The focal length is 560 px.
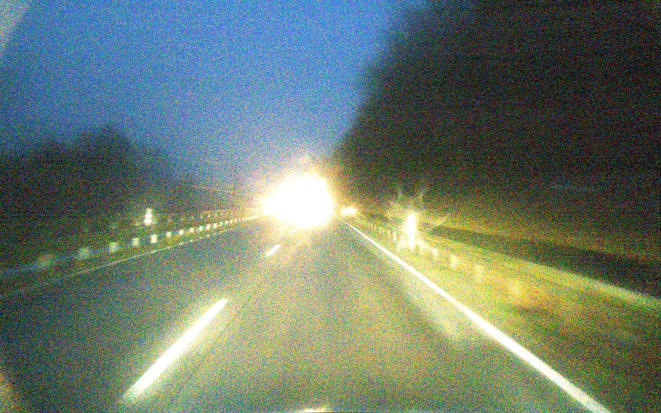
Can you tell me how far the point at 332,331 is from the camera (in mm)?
6593

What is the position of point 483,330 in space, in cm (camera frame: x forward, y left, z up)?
(690, -183, -150)

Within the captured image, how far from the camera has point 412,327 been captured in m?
6.76

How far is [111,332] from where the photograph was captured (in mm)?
6178

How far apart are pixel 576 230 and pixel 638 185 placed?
130cm

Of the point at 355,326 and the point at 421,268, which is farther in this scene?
the point at 421,268

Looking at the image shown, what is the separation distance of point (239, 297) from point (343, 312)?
179cm

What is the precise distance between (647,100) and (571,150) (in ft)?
7.07

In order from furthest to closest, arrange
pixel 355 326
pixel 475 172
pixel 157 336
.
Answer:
pixel 475 172
pixel 355 326
pixel 157 336

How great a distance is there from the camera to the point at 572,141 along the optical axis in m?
15.1

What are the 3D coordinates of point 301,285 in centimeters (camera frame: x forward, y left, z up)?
(996, 63, -141)

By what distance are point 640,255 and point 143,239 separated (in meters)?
14.7

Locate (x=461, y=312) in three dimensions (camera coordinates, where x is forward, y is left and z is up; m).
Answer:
(7.76, -1.75, -1.46)

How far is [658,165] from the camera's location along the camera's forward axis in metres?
10.5

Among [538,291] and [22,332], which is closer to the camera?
[22,332]

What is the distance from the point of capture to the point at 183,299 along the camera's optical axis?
26.8 feet

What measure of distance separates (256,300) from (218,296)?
62 centimetres

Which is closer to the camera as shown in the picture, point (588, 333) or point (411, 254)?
point (588, 333)

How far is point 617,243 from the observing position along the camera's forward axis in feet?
28.6

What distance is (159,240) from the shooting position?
20.5m

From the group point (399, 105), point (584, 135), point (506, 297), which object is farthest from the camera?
point (399, 105)

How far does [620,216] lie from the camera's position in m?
9.39

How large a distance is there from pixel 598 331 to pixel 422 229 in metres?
15.3
